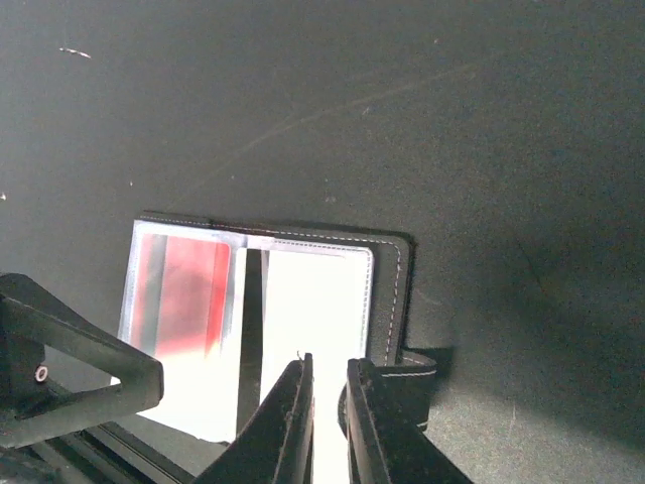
Taking pixel (271, 124) as the reference, pixel (46, 160) is farther away by 9.8 centimeters.
Between pixel (214, 114) and pixel (558, 314), the one that lies farther from the camera is pixel (214, 114).
Of pixel (315, 204) and pixel (599, 25), the one in front from the camera's view is pixel (599, 25).
Pixel (370, 19) appears at a camera distance of 15.6 centimeters.
